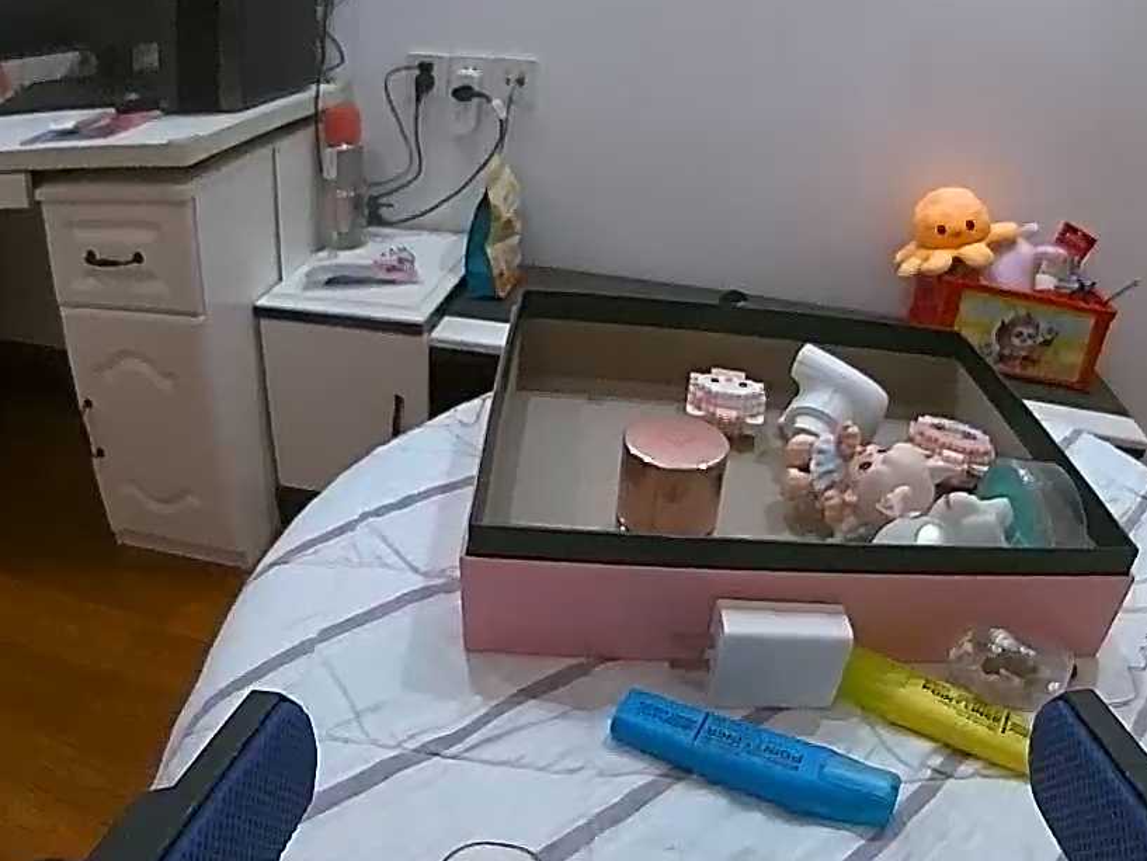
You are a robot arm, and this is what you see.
> To make the centring error on the white charger worse, should the camera be rotated right or left?
[a] right [b] left
b
> If this image were rotated a full 360 degrees, on which side of the yellow highlighter near x=945, y=708 would the rose-gold jar be, left or right?
[a] left [b] right
a
> If the yellow highlighter near x=945, y=708 and the rose-gold jar swapped places, which way would the rose-gold jar have to move across the image, left or right?
[a] right [b] left
a
